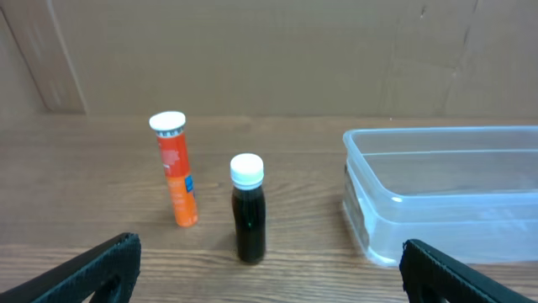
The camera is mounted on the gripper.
If the container seen at (441, 181) were shoved to the right across the picture, would it head toward the middle or the edge? -> the edge
Which side should I shove the container seen at (441, 181) from, left or right, so it slides out of the frame across the more distant side edge? -> right
